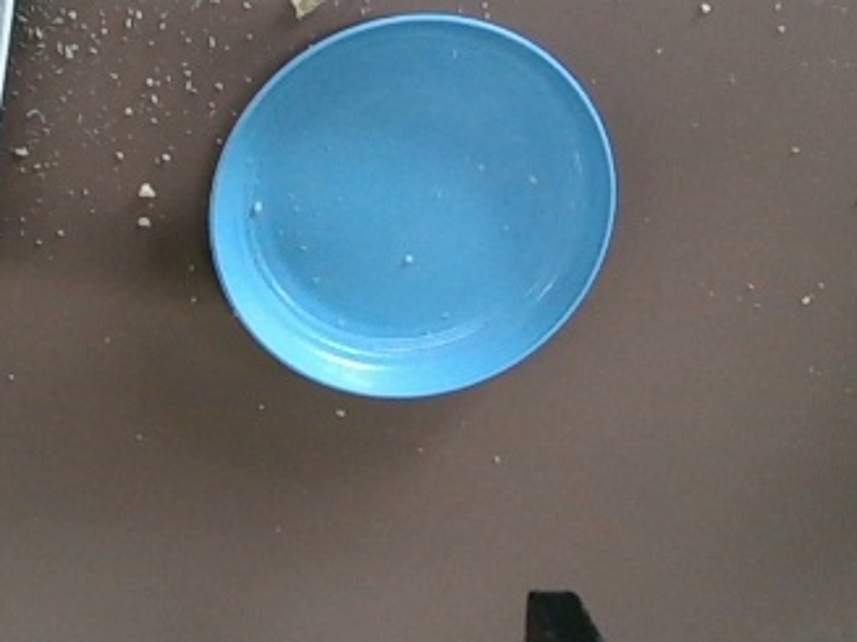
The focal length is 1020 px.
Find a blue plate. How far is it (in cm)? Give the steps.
Pixel: (418, 192)
Opposite edges: (213, 207), (614, 207)
Span in pixels = 614 - 213 = 401 px
True span: about 19.4 cm
Distance = focal length * true span / span in pixels = 1020 * 19.4 / 401 = 49.3 cm
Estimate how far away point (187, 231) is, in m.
0.51
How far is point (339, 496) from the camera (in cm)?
57.5
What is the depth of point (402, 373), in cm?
52.5
